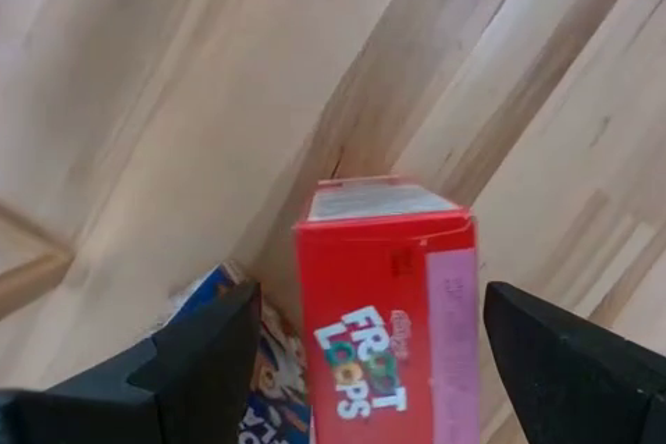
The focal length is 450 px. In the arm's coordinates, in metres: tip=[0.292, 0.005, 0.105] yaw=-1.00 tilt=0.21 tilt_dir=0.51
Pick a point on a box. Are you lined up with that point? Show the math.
Box: pixel (383, 234)
Going straight down, the gripper lands at: (379, 303)
Offset right in the image ≈ 0.000 m
Offset up in the image ≈ 0.019 m
Image right, in the arm's axes = (cos(yaw), sin(yaw)) = (cos(-1.00), sin(-1.00)) = (0.540, -0.841)
Image up, in the arm's axes = (-sin(yaw), cos(yaw)) = (0.841, 0.540)
Move = offset right · image right + offset up · image up = 0.000 · (0.540, -0.841) + 0.019 · (0.841, 0.540) = (0.016, 0.010) m
Target = tip + move = (0.292, 0.005) + (0.016, 0.010) = (0.308, 0.015) m
Length of the move = √(0.016² + 0.010²) = 0.019 m
Lined up (within 0.02 m)? 0.019 < 0.02, so yes
